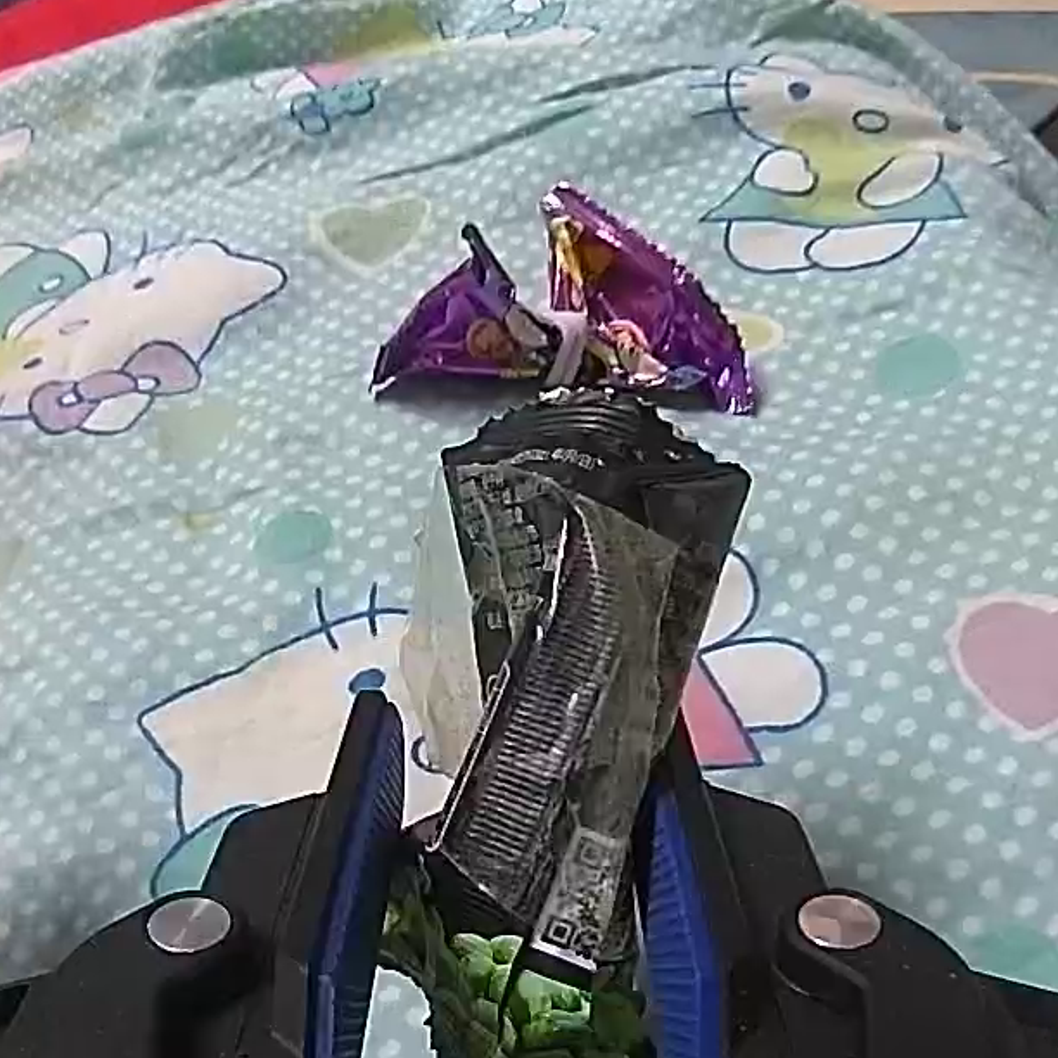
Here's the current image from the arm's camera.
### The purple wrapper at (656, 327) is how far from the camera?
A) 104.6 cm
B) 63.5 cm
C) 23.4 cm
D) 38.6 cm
C

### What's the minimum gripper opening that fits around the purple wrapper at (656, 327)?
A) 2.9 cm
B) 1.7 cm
A

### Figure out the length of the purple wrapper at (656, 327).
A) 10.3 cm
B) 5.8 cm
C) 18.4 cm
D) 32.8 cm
B

